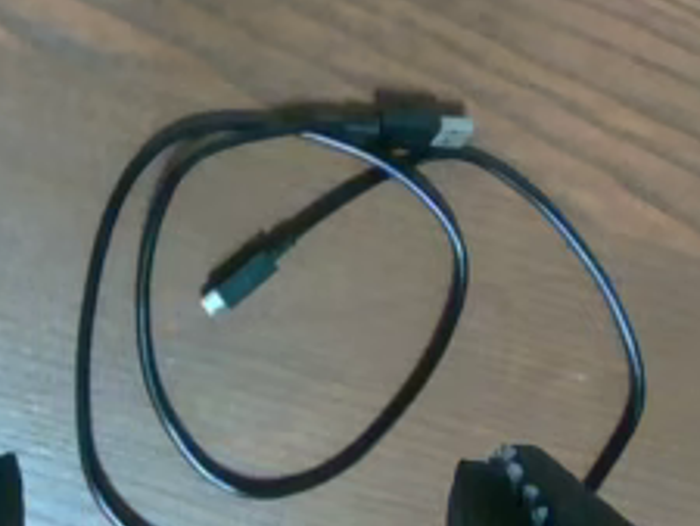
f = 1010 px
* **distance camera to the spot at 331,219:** 33.9 cm
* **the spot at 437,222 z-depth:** 35.2 cm
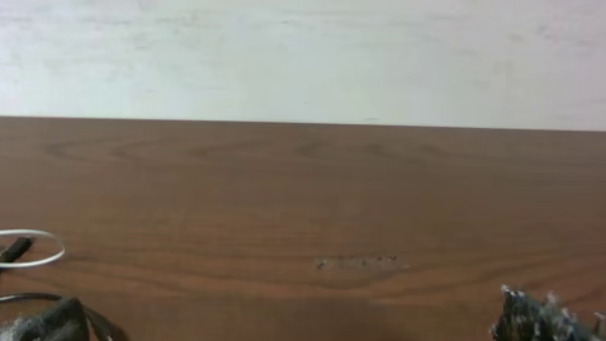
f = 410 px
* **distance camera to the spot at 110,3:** 53.8 cm
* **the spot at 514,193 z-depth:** 46.7 cm
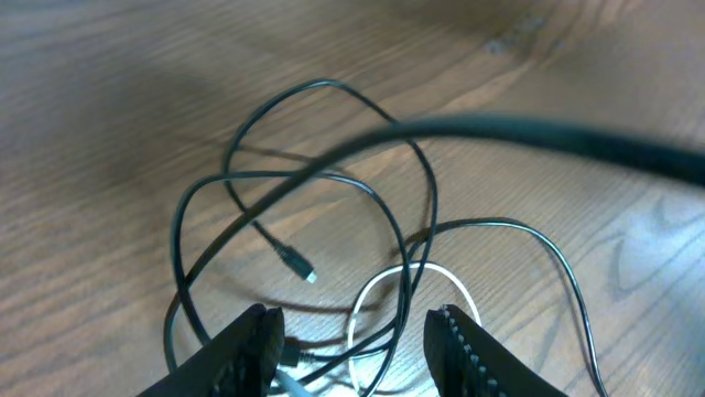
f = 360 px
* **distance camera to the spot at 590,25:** 38.5 cm
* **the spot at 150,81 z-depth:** 25.0 cm
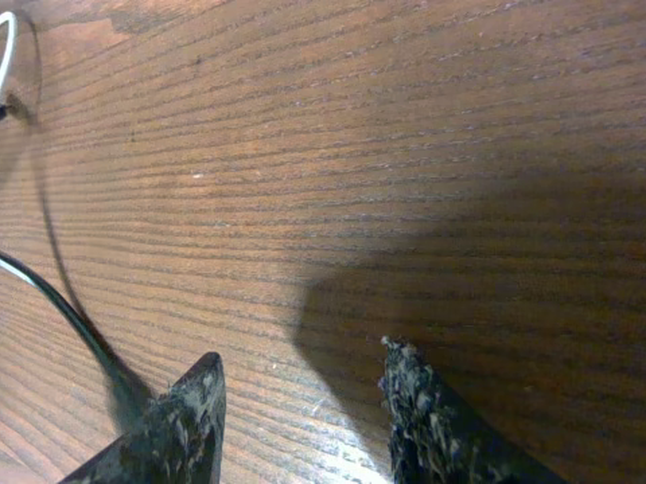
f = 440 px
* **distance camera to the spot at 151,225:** 14.5 cm
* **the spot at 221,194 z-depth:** 12.8 cm
